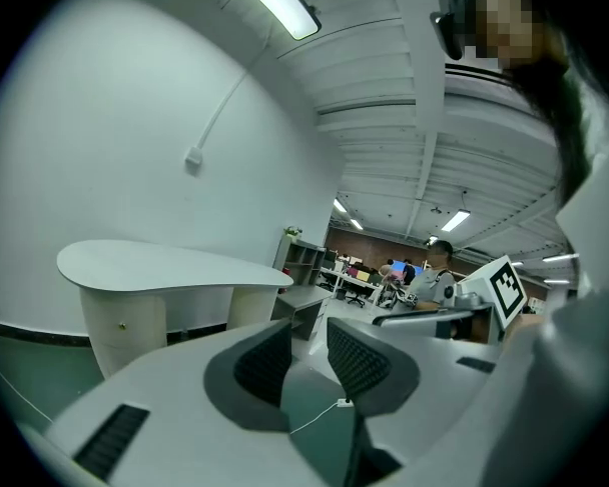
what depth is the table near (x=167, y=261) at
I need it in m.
It's roughly 0.58 m from the lens.
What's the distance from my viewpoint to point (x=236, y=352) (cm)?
Its depth is about 6 cm.
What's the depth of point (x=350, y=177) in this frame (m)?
I'd say 2.76 m.
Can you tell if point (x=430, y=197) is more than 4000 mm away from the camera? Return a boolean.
False
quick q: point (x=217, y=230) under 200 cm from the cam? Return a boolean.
True
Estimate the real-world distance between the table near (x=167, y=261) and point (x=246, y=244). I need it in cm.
My estimate is 72 cm.
